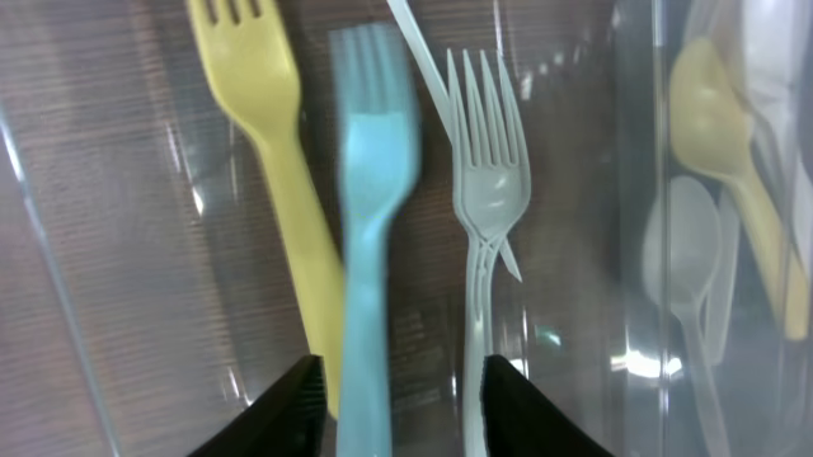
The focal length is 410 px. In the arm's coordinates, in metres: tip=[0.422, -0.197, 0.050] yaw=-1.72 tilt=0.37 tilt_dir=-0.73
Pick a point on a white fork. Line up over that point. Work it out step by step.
White fork: at (492, 170)
Spot straight below the gripper: (376, 306)
Gap right in the picture ~ 0.045 m
Gap up in the picture ~ 0.046 m
Picture right, in the arm's axes = (cos(yaw), sin(yaw)) = (cos(-1.72), sin(-1.72)) = (-0.149, -0.989)
Picture up, in the arm's axes = (-sin(yaw), cos(yaw)) = (0.989, -0.149)
Move = gap right * picture right + gap up * picture up = 0.045 * (-0.149, -0.989) + 0.046 * (0.989, -0.149) = (0.039, -0.051) m
Goal = tip + move = (0.422, -0.197) + (0.039, -0.051) = (0.461, -0.248) m
Length of the move = sqrt(0.039**2 + (-0.051)**2) = 0.064 m
Lined up to begin with (within 0.02 m)? 0.064 >= 0.02, so no
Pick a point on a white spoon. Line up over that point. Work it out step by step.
White spoon: at (692, 210)
Spot straight below the gripper: (376, 306)
Gap right in the picture ~ 0.138 m
Gap up in the picture ~ 0.031 m
Picture right, in the arm's axes = (cos(yaw), sin(yaw)) = (cos(-1.72), sin(-1.72)) = (-0.149, -0.989)
Picture up, in the arm's axes = (-sin(yaw), cos(yaw)) = (0.989, -0.149)
Move = gap right * picture right + gap up * picture up = 0.138 * (-0.149, -0.989) + 0.031 * (0.989, -0.149) = (0.010, -0.141) m
Goal = tip + move = (0.422, -0.197) + (0.010, -0.141) = (0.432, -0.338) m
Length of the move = sqrt(0.010**2 + (-0.141)**2) = 0.141 m
Lined up to begin with (within 0.02 m)? 0.141 >= 0.02, so no
